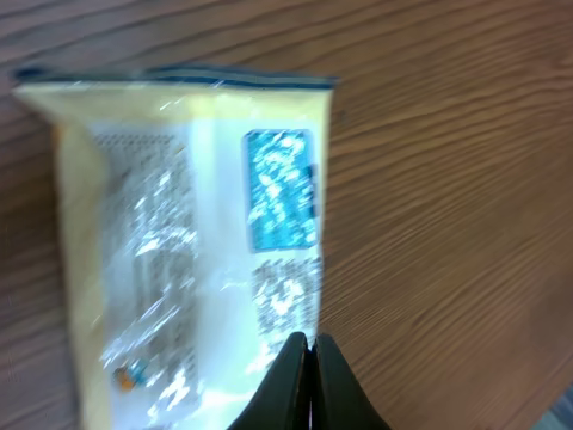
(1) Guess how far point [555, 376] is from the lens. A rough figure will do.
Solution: about 47 centimeters
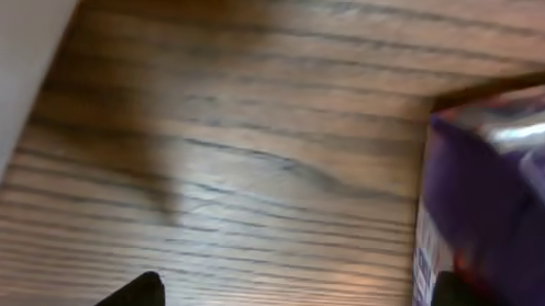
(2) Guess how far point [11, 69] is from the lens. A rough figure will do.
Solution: about 6 centimeters
